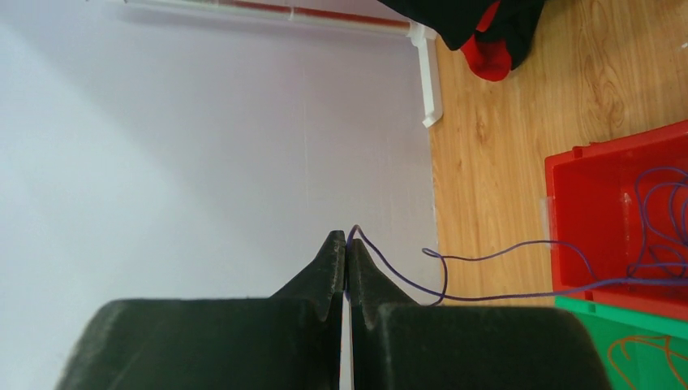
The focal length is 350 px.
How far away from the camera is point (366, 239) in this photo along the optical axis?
602mm

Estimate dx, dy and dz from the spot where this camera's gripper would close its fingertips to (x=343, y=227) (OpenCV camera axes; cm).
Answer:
(-1.0, 3.1, 44.4)

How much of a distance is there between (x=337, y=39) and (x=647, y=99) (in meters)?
0.48

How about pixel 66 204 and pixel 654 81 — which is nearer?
pixel 654 81

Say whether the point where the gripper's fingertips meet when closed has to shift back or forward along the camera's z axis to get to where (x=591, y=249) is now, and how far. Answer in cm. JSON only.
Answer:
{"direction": "forward", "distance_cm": 15.1}

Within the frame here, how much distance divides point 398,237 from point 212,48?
0.45m

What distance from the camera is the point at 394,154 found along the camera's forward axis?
63.8cm

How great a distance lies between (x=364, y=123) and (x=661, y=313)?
19.30 inches

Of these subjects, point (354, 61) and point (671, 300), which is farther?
point (354, 61)

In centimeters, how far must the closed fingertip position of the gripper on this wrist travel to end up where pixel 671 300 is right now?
22.2

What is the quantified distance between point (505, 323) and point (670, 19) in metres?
0.38

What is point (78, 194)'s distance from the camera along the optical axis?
19.53 inches

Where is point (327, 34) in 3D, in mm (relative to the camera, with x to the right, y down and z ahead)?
(-42, -298, 634)

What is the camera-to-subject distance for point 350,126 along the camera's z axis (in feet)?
2.04

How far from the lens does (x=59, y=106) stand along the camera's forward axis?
504 mm

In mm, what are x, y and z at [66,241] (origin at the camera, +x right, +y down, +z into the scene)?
(-397, 60, 484)

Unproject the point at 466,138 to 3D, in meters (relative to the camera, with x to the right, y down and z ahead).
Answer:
(0.183, -0.095, 0.552)

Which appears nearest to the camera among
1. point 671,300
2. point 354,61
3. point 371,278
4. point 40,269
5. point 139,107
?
point 371,278

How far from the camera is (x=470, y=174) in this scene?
543 mm

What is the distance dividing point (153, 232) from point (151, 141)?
13.9cm

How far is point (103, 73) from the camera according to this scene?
0.53 m

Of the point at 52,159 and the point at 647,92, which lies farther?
the point at 52,159

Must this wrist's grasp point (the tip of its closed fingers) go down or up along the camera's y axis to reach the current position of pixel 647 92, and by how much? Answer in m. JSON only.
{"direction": "up", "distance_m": 0.110}

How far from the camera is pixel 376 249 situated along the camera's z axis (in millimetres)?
605

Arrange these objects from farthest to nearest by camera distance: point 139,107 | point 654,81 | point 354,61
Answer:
point 354,61 → point 139,107 → point 654,81

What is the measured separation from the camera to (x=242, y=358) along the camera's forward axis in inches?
1.22

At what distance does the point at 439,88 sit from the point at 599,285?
1.453ft
